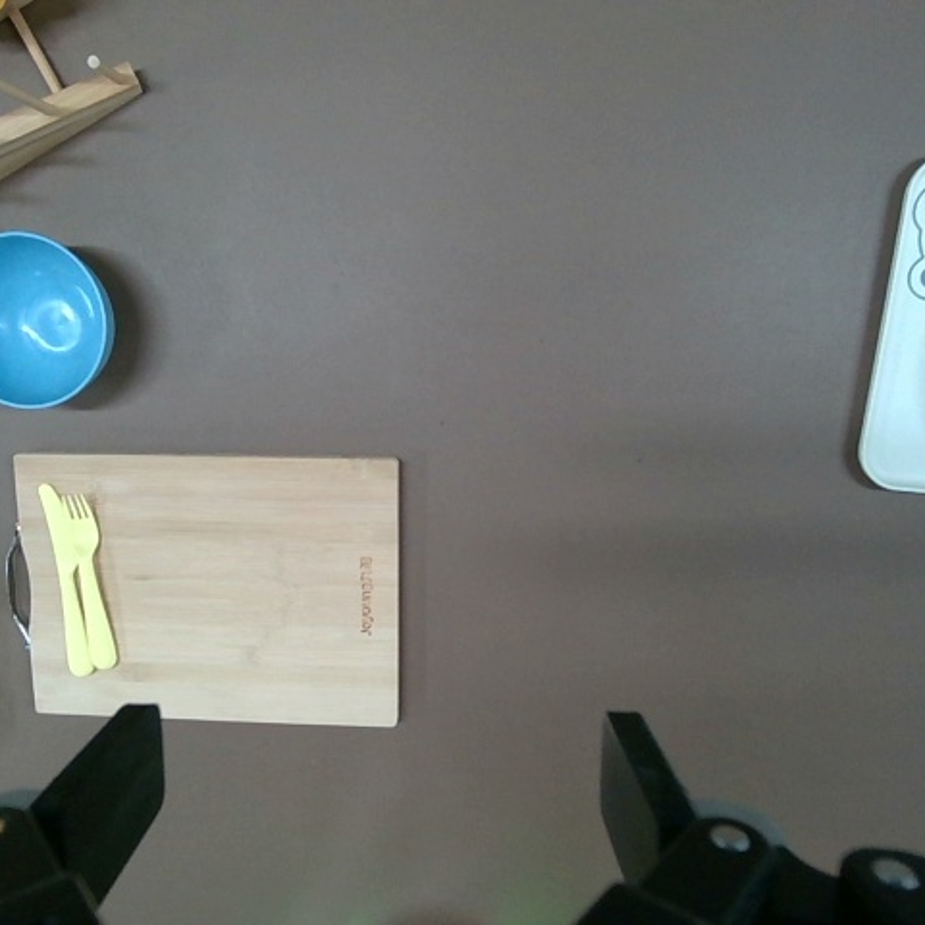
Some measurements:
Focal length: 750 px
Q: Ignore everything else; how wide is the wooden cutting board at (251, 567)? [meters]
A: 0.325
